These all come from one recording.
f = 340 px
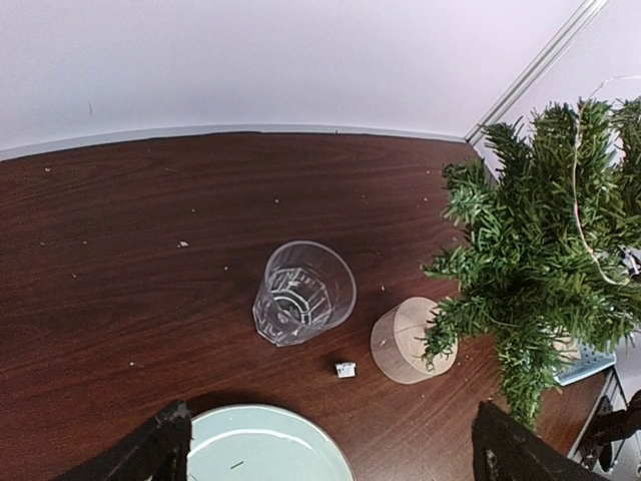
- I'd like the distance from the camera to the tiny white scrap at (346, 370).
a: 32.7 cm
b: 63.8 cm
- a
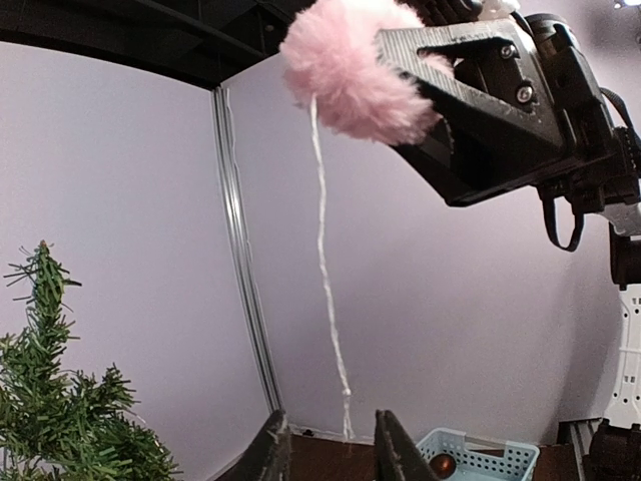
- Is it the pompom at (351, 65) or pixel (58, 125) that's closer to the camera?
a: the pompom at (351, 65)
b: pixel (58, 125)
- a
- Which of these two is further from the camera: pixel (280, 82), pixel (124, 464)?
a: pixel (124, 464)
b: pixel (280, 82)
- b
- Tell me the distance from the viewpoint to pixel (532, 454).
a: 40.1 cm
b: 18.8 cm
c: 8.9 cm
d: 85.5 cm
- a
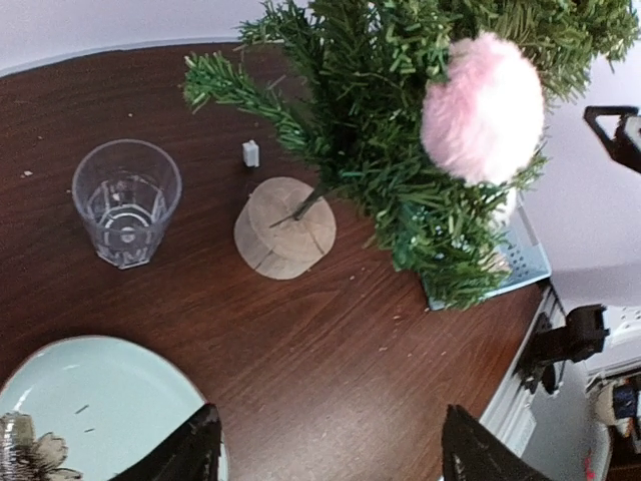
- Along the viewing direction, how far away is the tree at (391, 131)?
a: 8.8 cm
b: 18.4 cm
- b
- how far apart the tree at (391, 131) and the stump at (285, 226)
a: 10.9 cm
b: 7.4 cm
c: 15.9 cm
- c
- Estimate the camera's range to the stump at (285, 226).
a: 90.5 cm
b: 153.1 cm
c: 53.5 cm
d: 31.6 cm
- d
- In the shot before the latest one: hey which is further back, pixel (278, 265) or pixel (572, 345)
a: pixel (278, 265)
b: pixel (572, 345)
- a
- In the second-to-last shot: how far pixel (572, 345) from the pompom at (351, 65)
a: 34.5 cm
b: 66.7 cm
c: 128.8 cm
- b
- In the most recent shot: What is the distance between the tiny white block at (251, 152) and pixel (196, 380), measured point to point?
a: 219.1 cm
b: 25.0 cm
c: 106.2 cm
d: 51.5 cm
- b
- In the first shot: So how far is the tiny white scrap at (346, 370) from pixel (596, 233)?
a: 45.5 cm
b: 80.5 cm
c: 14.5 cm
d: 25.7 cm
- d
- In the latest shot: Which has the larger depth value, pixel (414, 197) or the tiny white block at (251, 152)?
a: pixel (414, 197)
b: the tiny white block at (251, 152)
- b
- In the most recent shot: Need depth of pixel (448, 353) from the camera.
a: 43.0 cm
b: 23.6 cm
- a
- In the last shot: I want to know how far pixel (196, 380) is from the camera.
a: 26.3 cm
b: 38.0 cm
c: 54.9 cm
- a
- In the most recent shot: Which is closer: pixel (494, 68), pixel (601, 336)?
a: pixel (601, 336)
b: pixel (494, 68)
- b
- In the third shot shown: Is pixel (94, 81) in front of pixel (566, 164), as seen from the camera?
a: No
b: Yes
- b
